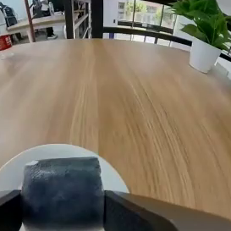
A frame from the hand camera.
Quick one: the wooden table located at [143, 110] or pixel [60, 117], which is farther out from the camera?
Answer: wooden table located at [143, 110]
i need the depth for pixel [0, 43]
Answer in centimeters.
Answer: 29.0
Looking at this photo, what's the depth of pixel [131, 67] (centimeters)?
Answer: 35.4
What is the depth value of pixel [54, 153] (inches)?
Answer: 5.0
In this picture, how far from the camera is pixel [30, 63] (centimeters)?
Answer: 31.5
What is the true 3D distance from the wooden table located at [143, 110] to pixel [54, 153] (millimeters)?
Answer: 160
